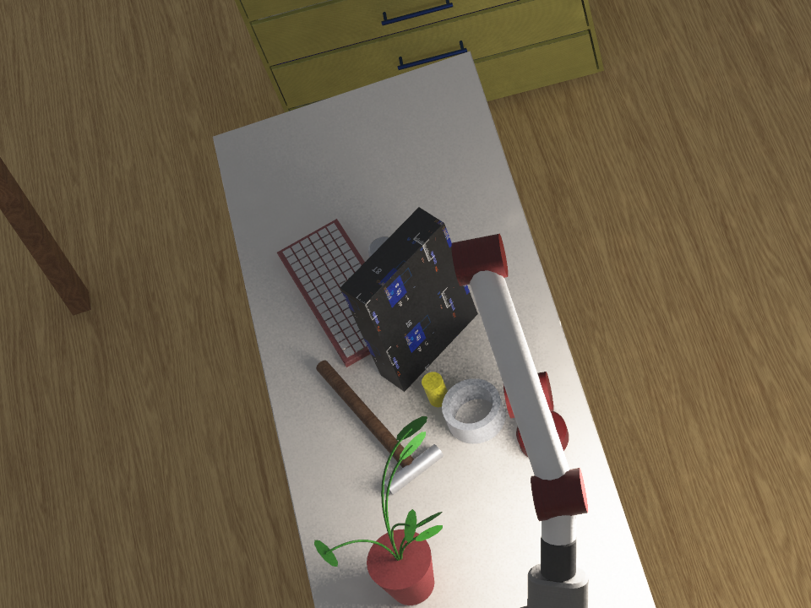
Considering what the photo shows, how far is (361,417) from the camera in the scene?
3.421 metres

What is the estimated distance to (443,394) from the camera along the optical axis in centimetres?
339.7

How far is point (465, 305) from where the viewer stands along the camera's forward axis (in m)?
3.463

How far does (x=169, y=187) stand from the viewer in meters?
4.898

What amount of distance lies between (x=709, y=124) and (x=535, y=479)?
200.4cm

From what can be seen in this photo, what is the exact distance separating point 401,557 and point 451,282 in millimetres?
509

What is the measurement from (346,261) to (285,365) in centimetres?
23.3

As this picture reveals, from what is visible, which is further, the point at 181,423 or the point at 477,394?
the point at 181,423

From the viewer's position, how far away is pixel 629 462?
4.178m

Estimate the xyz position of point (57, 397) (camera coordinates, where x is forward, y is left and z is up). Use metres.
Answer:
(4.622, 0.822, -0.220)

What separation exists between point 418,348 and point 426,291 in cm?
12.3

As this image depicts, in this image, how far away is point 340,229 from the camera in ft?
12.036

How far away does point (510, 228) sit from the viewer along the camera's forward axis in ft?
11.800

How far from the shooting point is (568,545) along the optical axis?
9.270ft

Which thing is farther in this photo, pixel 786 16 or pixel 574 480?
pixel 786 16

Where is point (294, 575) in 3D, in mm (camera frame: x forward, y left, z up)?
(4215, 239, -585)

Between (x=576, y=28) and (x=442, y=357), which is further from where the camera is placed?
(x=576, y=28)
